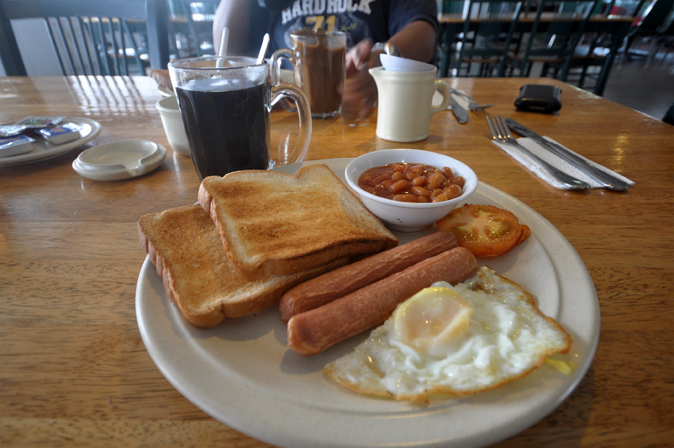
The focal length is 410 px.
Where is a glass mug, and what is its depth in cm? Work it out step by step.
Pixel: (233, 113)
Edge pixels: (168, 65), (301, 161)
Apparent size = √((301 - 168)² + (161 - 65)²) = 164 px
Actual size ≈ 12.0 cm
Depth = focal length · actual size / apparent size = 410 · 12.0 / 164 = 30.0 cm
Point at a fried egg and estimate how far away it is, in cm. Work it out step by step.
Pixel: (452, 341)
Edge pixels: (326, 373), (552, 319)
Apparent size = √((552 - 326)² + (373 - 319)²) = 232 px
Actual size ≈ 10.3 cm
Depth = focal length · actual size / apparent size = 410 · 10.3 / 232 = 18.2 cm
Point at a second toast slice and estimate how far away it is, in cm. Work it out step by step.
Pixel: (290, 220)
Edge pixels: (204, 210), (395, 236)
Apparent size = √((395 - 204)² + (236 - 210)²) = 193 px
Actual size ≈ 12.0 cm
Depth = focal length · actual size / apparent size = 410 · 12.0 / 193 = 25.5 cm
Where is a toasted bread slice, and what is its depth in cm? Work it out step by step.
Pixel: (208, 267)
Edge pixels: (138, 232), (274, 302)
Apparent size = √((274 - 138)² + (302 - 232)²) = 153 px
Actual size ≈ 8.3 cm
Depth = focal length · actual size / apparent size = 410 · 8.3 / 153 = 22.2 cm
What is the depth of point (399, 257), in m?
0.230
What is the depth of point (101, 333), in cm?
20.1
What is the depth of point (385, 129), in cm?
41.8
